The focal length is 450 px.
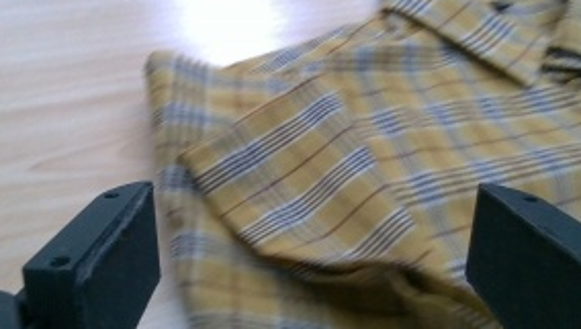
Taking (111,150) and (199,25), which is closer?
(111,150)

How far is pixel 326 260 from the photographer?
0.538 ft

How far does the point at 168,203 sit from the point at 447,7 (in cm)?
21.6

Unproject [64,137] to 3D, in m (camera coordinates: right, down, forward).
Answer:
(-0.110, -0.013, 0.212)

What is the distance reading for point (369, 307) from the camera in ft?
0.544

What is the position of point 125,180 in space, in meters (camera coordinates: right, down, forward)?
(-0.075, 0.008, 0.199)

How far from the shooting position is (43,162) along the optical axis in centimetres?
20.2

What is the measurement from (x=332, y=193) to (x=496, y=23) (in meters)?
0.178

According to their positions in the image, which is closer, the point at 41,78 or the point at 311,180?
the point at 311,180

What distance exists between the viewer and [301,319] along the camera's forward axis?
15.2cm

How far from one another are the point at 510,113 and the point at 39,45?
269 mm

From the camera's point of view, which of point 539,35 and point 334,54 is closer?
point 334,54

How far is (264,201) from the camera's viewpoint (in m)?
0.186

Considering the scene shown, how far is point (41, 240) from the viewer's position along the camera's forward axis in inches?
6.96

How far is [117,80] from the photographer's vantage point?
0.794 ft

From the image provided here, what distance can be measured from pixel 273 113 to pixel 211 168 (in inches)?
1.51

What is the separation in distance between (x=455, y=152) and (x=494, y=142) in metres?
0.025

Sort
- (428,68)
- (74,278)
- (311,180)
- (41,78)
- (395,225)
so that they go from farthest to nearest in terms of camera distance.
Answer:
(428,68)
(41,78)
(311,180)
(395,225)
(74,278)

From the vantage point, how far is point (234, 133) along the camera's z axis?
0.190 meters

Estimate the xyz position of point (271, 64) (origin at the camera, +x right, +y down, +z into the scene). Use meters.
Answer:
(-0.011, -0.057, 0.257)

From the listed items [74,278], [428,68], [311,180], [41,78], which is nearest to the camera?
[74,278]

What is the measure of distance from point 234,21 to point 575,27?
20.8 centimetres

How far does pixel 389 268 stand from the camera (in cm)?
15.3
